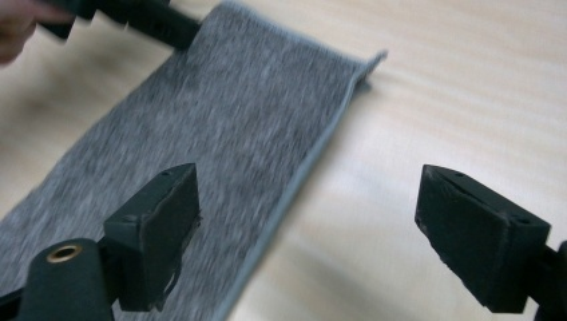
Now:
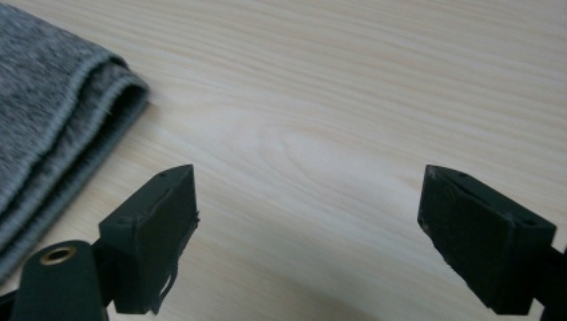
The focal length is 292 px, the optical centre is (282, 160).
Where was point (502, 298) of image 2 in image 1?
on the gripper
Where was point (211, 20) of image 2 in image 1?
[366, 102]
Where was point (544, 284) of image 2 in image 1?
on the gripper
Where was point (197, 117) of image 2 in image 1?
[365, 245]
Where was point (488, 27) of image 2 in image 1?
out of view
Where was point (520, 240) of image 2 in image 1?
on the gripper
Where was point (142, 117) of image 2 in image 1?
[300, 237]
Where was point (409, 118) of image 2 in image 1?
out of view
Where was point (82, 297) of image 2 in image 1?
on the gripper
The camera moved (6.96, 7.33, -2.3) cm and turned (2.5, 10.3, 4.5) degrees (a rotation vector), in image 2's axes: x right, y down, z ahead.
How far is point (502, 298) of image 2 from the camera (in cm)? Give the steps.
In image 1: it moves with the camera, so can't triangulate
Depth ≈ 6.7 cm
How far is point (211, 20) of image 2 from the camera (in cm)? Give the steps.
In image 1: (366, 102)
Lens distortion: small
With the camera's turn undone = (366, 102) rotated by (-2.5, -10.3, -4.5) degrees = (307, 113)
Disparity in x = 307 − 211 = 96 px
Pixels from centre = 307 − 282 = 25 px
Depth = (focal length × move right − pixels from centre × move ahead) ÷ disparity = (292 × 6.96 − 25 × (-2.3)) ÷ 96 = (2032.32 − (-57.5)) ÷ 96 = 2089.82 ÷ 96 = 21.8 cm
